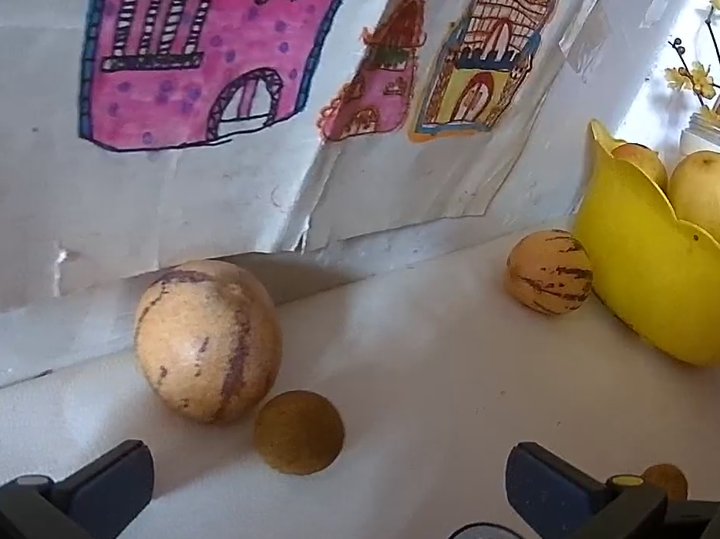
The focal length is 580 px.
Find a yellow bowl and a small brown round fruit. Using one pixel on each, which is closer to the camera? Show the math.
Yellow bowl: pixel (664, 276), depth ~ 30.6 cm
Small brown round fruit: pixel (298, 430), depth ~ 16.6 cm
Comparison: 16.6 < 30.6
Closer to the camera: small brown round fruit
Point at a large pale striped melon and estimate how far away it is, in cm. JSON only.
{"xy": [206, 339], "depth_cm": 15.8}
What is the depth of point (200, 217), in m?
0.17
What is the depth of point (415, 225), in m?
0.29
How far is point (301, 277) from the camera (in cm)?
23.9
